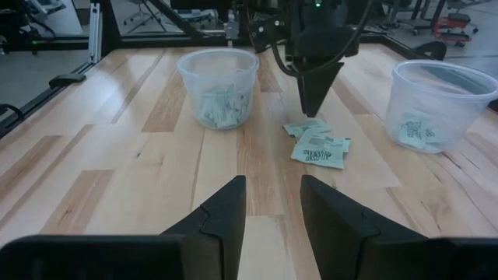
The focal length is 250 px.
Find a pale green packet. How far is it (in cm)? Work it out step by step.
Location: (296, 128)
Edges: (286, 131), (326, 123)
Size in pixels = sqrt((326 - 286)**2 + (131 - 123)**2) = 41 px
Physical size ~ 6.1 cm
Distance = focal length * physical size / size in pixels = 250 * 6.1 / 41 = 37.2 cm
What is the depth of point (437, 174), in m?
0.282
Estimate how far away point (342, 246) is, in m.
0.068
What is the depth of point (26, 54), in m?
0.650
